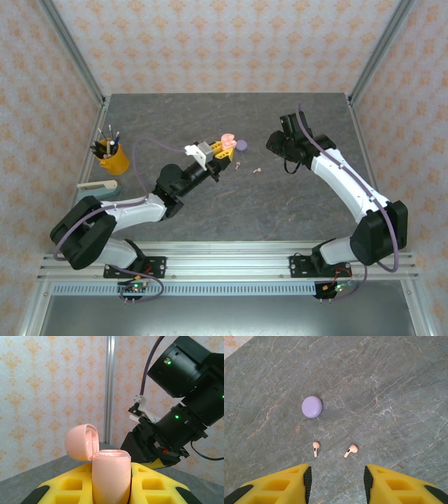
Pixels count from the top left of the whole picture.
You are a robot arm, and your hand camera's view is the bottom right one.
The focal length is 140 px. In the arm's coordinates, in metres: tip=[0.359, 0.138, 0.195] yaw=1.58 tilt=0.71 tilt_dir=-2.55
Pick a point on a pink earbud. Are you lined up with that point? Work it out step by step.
Pink earbud: at (315, 448)
Where the gripper would land if lowered vertically: (378, 448)
Error right in the picture ~ -0.129 m
Error up in the picture ~ -0.003 m
Picture right, in the arm's axes = (cos(yaw), sin(yaw)) = (cos(1.58), sin(1.58)) = (-0.009, 1.000)
Picture up, in the arm's axes = (-sin(yaw), cos(yaw)) = (-1.000, -0.009)
Move = error right * picture right + error up * picture up = -0.129 * (-0.009, 1.000) + (-0.003) * (-1.000, -0.009) = (0.004, -0.129) m
Goal = tip + move = (0.359, 0.138) + (0.004, -0.129) = (0.363, 0.009) m
Length of the move = sqrt(0.004**2 + (-0.129)**2) = 0.129 m
Lined up (within 0.02 m)? 0.129 >= 0.02, so no
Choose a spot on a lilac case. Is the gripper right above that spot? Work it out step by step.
Lilac case: at (311, 407)
Where the gripper would land if lowered vertically: (378, 448)
Error right in the picture ~ -0.133 m
Error up in the picture ~ 0.085 m
Picture right, in the arm's axes = (cos(yaw), sin(yaw)) = (cos(1.58), sin(1.58)) = (-0.009, 1.000)
Picture up, in the arm's axes = (-sin(yaw), cos(yaw)) = (-1.000, -0.009)
Move = error right * picture right + error up * picture up = -0.133 * (-0.009, 1.000) + 0.085 * (-1.000, -0.009) = (-0.084, -0.134) m
Goal = tip + move = (0.359, 0.138) + (-0.084, -0.134) = (0.275, 0.004) m
Length of the move = sqrt((-0.084)**2 + (-0.134)**2) = 0.158 m
Lined up (within 0.02 m)? 0.158 >= 0.02, so no
